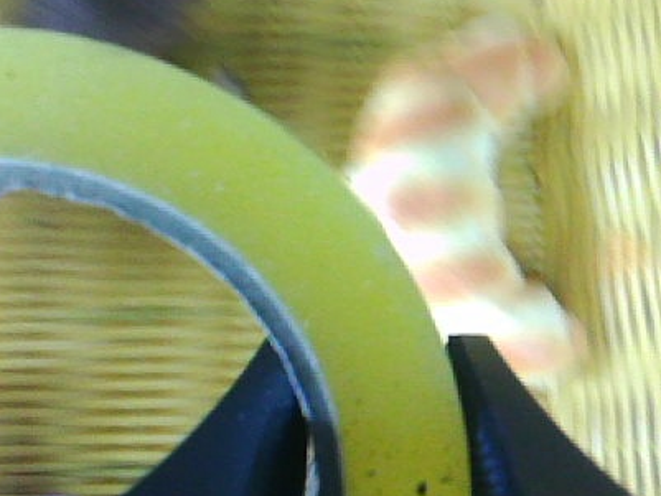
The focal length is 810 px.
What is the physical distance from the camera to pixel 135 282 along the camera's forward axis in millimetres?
277

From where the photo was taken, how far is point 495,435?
0.09 metres

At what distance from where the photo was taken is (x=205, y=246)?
0.273 feet

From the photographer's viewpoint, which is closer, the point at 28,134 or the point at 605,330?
the point at 28,134

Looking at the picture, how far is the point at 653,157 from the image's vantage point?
0.776 ft

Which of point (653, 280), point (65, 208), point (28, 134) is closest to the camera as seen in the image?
point (28, 134)

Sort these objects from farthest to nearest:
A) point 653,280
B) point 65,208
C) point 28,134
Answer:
point 65,208 > point 653,280 > point 28,134

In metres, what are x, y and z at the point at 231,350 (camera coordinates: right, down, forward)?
(-0.033, 0.034, 0.277)

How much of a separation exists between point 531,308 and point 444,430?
6.33 inches

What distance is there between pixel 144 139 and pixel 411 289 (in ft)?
0.11

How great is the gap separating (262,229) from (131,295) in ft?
0.67

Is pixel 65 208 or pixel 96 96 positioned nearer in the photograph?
pixel 96 96

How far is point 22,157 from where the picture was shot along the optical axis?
0.08 metres

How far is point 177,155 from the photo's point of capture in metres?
0.08

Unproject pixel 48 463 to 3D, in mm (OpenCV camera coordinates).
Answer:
(-90, 69, 273)

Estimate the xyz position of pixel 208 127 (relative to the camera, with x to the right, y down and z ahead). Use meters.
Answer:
(-0.012, -0.012, 0.083)

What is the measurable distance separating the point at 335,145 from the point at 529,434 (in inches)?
8.04

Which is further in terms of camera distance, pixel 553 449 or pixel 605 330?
pixel 605 330

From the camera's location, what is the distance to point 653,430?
239 mm

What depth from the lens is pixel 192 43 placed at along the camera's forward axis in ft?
0.88

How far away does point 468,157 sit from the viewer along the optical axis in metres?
0.24

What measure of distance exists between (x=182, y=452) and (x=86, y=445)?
0.683 ft

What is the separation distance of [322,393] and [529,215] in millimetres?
197
